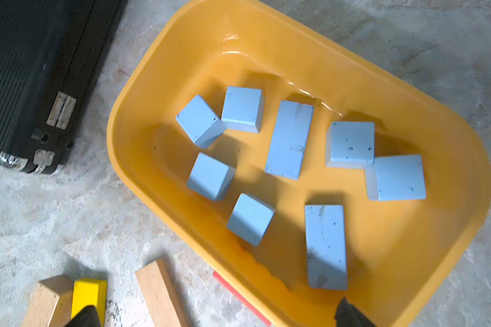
What move in the plane normal to the approach direction makes the tool tip face the tub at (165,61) head-on? (Unit: cm)
4.2cm to the left; 5.4cm up
What is the forward (approach-axis) distance from the jaw tips to the tub? (Unit: cm)
Approx. 19.0cm
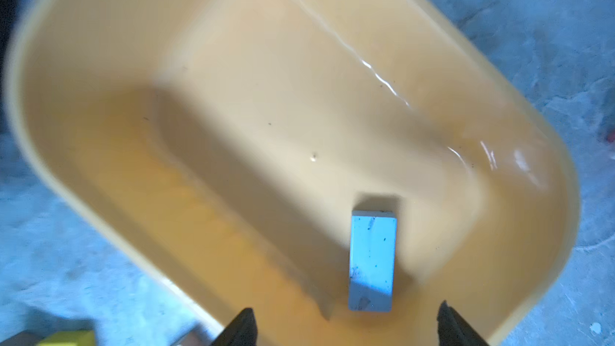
What move in the plane normal to the approach direction makes the tool tip face the yellow tub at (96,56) head-on? (Unit: cm)
13.6cm to the left; 8.3cm up
What is the forward (approach-axis) distance from the jaw tips to the yellow tub? (Unit: cm)
Approx. 8.6cm
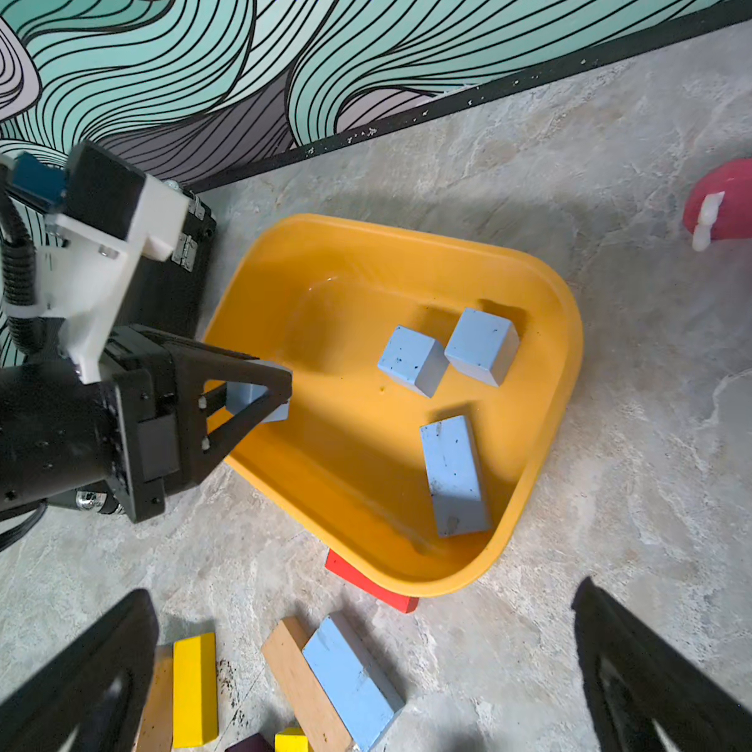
What move in the plane normal to the approach direction makes the tool tip face the wooden block at (301,677) head-on? (Unit: cm)
3.3cm to the left; 17.9cm down
What is the forward (approach-axis) distance from the jaw tips to the wooden block at (301,677)? (Unit: cm)
Approx. 8.8cm
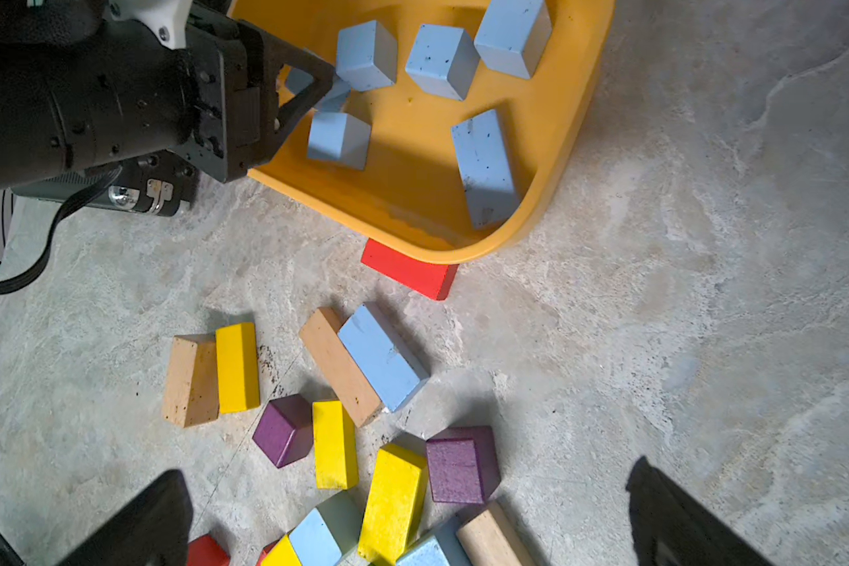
What is the forward (approach-axis) distance from the jaw tips to the red block? (Unit: cm)
Approx. 17.5cm
